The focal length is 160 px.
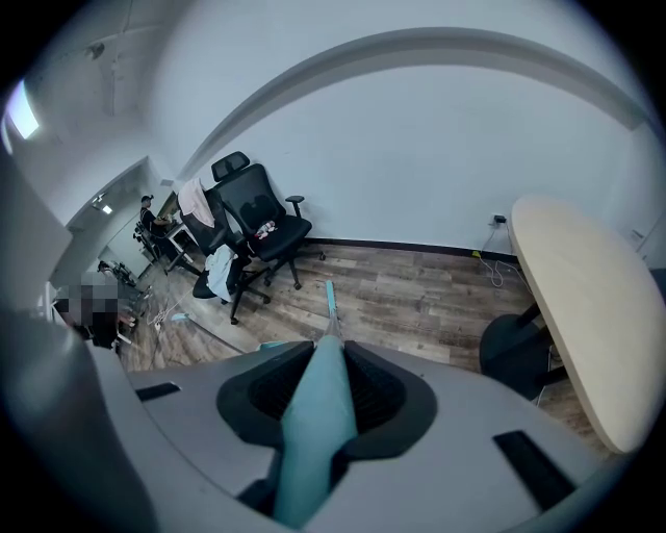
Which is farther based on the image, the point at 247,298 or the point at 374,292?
the point at 247,298

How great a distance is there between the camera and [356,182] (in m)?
1.09

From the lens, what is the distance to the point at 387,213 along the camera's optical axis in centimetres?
118.5

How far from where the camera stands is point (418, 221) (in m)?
1.11

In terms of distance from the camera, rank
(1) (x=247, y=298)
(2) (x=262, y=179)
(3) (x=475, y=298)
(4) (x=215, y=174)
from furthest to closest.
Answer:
(1) (x=247, y=298) > (2) (x=262, y=179) > (4) (x=215, y=174) > (3) (x=475, y=298)

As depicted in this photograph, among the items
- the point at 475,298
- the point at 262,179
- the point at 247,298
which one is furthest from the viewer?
the point at 247,298

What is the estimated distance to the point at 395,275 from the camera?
1.21 m

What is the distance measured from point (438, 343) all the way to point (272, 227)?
1.59 meters

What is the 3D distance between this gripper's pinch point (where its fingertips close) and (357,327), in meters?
1.00

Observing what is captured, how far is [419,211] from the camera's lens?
3.449ft

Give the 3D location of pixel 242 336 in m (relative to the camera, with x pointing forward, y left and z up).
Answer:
(1.200, 0.778, -0.627)

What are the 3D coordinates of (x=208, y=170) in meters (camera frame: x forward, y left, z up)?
(1.555, 1.608, 1.237)

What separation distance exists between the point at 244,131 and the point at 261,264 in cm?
143.7

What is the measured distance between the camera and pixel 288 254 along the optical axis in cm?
150.5

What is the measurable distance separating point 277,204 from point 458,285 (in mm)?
1703

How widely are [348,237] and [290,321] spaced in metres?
0.94

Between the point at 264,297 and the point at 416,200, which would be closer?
the point at 416,200

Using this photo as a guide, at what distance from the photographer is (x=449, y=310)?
0.89 meters

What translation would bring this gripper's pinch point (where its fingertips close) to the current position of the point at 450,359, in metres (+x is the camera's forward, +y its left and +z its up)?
(0.594, -0.685, -0.492)

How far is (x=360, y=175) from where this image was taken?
1.04m

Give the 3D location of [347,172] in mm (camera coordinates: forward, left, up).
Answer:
(1057, -109, 681)

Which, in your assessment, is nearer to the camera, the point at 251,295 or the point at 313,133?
the point at 313,133

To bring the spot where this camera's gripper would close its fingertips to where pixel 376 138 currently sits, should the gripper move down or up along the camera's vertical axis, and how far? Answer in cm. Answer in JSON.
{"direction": "up", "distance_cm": 83.6}

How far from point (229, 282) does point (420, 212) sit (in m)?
1.51

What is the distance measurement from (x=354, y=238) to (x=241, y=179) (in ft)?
3.93

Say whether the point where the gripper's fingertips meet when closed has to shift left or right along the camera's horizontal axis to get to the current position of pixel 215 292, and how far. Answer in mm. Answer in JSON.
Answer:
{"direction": "left", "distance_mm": 873}

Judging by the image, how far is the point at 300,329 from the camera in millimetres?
1122
